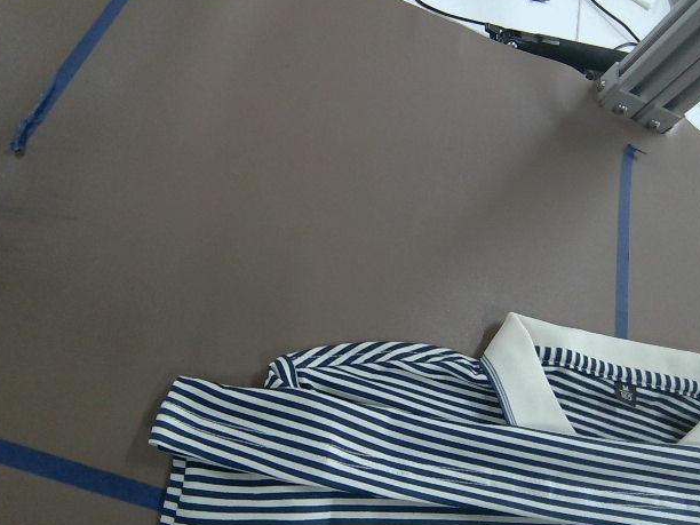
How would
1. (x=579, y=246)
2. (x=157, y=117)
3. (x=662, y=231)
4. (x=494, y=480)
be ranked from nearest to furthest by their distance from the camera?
(x=494, y=480) → (x=157, y=117) → (x=579, y=246) → (x=662, y=231)

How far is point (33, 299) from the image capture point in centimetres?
27.0

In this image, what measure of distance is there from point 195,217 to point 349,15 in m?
0.216

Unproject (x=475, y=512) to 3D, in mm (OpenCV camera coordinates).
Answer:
(67, 134, 283)

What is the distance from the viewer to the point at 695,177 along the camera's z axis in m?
0.447

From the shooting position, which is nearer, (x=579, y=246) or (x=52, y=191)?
(x=52, y=191)

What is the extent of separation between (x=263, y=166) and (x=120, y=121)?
9.0cm

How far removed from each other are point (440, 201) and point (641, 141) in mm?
208

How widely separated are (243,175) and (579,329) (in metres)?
0.239

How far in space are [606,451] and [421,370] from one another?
4.74 inches

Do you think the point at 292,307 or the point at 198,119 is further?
the point at 198,119

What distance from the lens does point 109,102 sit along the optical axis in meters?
0.328

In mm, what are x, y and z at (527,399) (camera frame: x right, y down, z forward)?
(105, 81, 314)

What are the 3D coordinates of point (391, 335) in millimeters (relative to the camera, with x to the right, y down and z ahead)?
(25, 44, 316)

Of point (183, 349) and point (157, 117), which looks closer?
point (183, 349)

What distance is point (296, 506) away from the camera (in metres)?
0.259

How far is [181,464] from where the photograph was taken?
256 mm

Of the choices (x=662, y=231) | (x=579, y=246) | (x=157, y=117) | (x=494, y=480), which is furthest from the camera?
(x=662, y=231)

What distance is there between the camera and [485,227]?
366 mm

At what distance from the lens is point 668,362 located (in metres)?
0.353

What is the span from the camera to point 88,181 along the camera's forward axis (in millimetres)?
304

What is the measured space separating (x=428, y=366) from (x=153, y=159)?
0.205 m

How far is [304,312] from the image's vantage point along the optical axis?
307mm
